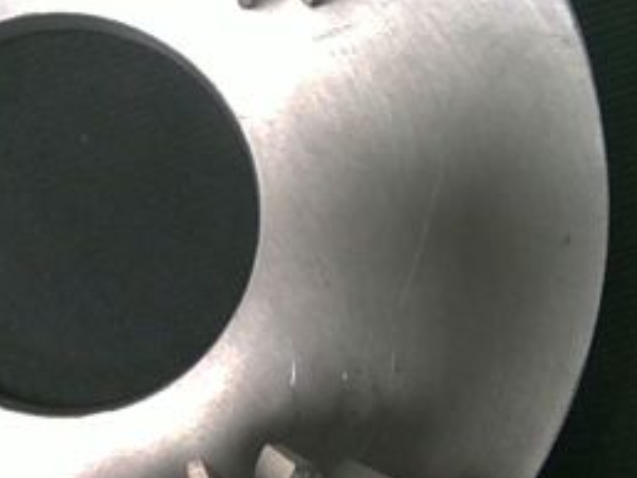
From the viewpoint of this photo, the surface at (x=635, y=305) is 131 millimetres away.
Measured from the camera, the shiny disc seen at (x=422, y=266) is 123 millimetres away.
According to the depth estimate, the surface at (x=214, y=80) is 121 millimetres from the camera.
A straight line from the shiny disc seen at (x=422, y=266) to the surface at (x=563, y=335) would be 20 millimetres long.
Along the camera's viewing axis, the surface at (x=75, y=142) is 124 millimetres out.
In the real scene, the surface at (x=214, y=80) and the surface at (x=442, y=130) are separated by 29 millimetres, point to point.
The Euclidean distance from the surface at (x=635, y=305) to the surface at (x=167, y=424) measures 63 millimetres.
